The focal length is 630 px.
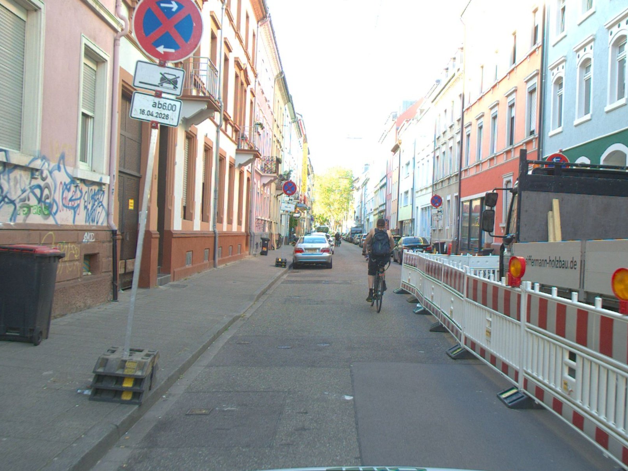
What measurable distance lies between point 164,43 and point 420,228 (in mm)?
50052

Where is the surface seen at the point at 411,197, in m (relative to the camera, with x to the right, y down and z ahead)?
(9.22, -3.46, 59.51)

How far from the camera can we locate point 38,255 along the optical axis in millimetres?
7110

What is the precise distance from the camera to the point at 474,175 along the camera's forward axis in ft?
114

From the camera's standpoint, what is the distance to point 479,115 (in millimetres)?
33542

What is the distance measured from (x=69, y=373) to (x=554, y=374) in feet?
14.3

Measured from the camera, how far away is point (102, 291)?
10783mm

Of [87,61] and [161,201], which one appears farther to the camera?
[161,201]

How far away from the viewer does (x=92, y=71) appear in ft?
35.0

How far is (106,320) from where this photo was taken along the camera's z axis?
907 centimetres

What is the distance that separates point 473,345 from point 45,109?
6310mm

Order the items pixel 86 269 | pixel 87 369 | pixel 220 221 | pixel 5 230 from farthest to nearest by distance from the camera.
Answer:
pixel 220 221 → pixel 86 269 → pixel 5 230 → pixel 87 369

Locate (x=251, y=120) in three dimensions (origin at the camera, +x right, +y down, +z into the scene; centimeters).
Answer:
(-307, -540, 3136)

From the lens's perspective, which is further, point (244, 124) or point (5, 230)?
point (244, 124)

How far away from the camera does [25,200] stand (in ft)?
26.9

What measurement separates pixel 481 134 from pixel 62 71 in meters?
27.9

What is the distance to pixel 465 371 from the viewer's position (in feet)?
23.4

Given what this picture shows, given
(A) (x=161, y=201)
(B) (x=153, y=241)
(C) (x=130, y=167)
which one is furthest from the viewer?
(A) (x=161, y=201)

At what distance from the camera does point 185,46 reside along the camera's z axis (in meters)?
5.43

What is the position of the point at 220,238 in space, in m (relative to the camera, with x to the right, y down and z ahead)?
(-3.32, 0.11, 22.72)

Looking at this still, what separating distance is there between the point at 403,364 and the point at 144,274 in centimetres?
811

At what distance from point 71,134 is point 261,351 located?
4.30m

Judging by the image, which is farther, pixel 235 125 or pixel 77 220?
pixel 235 125
